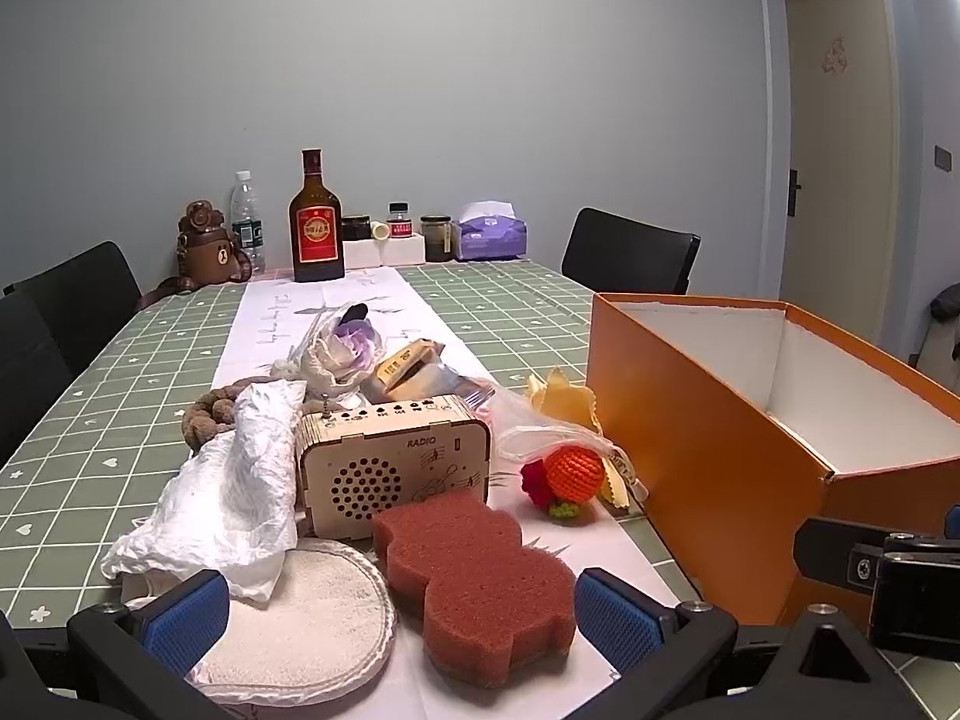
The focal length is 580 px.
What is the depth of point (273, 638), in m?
0.277
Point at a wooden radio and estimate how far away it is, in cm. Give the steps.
Position in the image: (395, 467)
Edges: (297, 485), (490, 449)
Span in pixels = √((490 − 297)² + (485 − 449)²) = 196 px
True span ≈ 11.8 cm
Distance = focal length × true span ÷ span in pixels = 580 × 11.8 ÷ 196 = 34.9 cm
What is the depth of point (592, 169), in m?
1.236
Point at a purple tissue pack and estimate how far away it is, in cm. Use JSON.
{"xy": [492, 236], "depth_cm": 117.7}
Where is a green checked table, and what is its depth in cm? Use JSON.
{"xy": [89, 417], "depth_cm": 54.9}
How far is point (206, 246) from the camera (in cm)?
106.9
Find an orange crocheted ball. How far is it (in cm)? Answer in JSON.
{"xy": [573, 473], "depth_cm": 35.6}
